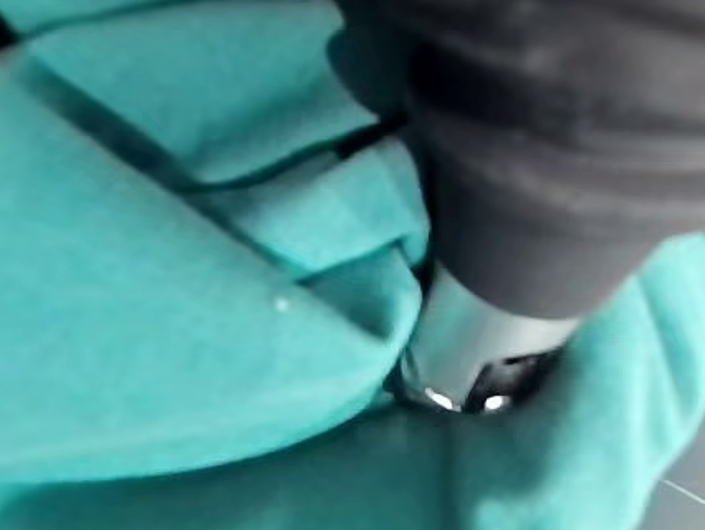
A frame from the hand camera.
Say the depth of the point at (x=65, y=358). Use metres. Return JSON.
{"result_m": 0.068}

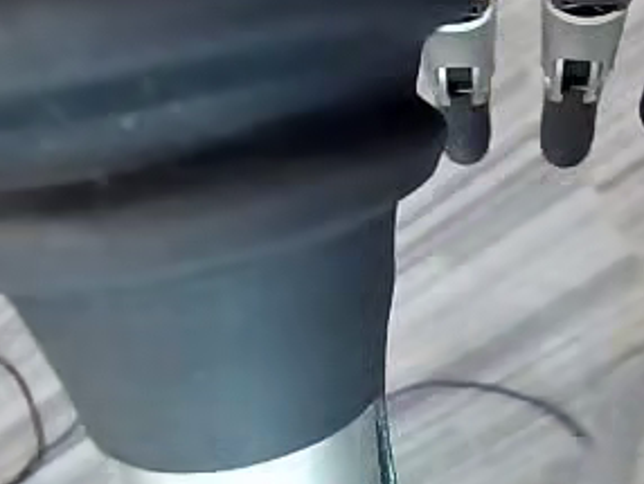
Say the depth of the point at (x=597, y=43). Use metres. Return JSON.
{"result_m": 0.132}

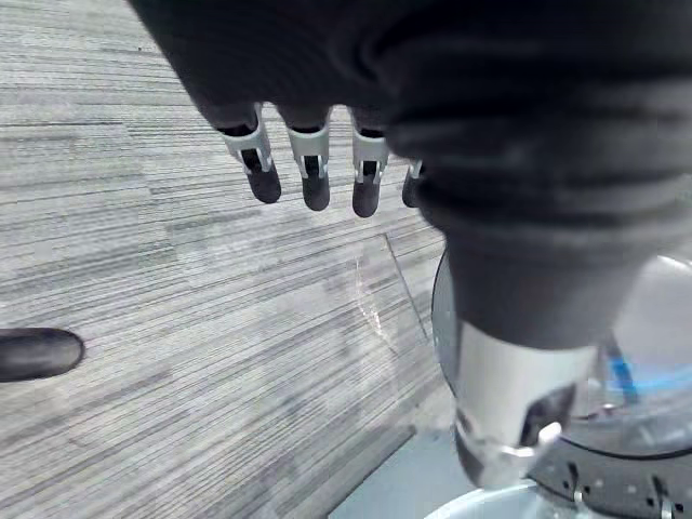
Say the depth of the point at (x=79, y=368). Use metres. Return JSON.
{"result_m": 0.463}

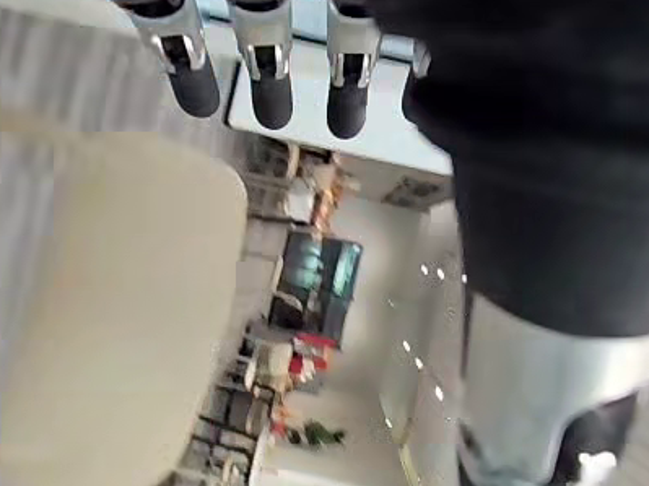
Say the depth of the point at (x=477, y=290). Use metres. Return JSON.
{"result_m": 0.074}

